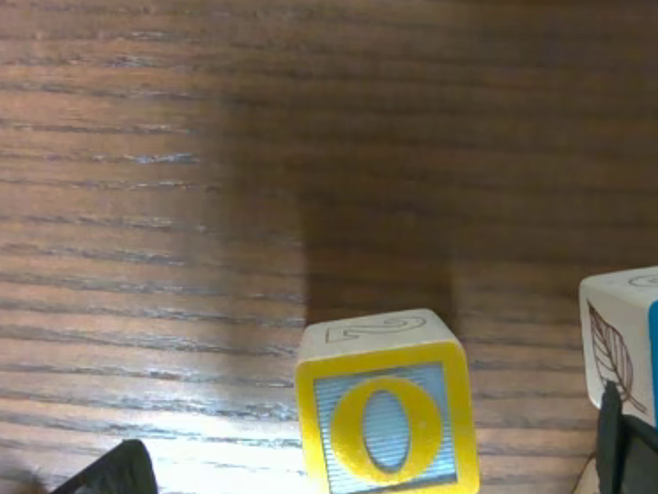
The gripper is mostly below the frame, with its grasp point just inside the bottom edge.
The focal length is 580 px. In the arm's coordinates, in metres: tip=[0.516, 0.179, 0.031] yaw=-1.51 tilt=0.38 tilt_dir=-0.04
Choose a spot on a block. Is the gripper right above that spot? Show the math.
Block: pixel (382, 393)
Where the gripper would land: (362, 471)
Offset right in the picture ≈ 0.004 m
Offset up in the picture ≈ 0.014 m
Picture right, in the arm's axes = (cos(yaw), sin(yaw)) = (cos(-1.51), sin(-1.51)) = (0.061, -0.998)
Picture up, in the arm's axes = (-sin(yaw), cos(yaw)) = (0.998, 0.061)
Move = offset right * picture right + offset up * picture up = 0.004 * (0.061, -0.998) + 0.014 * (0.998, 0.061) = (0.014, -0.003) m
New position = tip + move = (0.516, 0.179) + (0.014, -0.003) = (0.530, 0.176) m
Distance to move = sqrt(0.014^2 + (-0.003)^2) = 0.014 m
Lined up (within 0.02 m)? 0.014 < 0.02, so yes
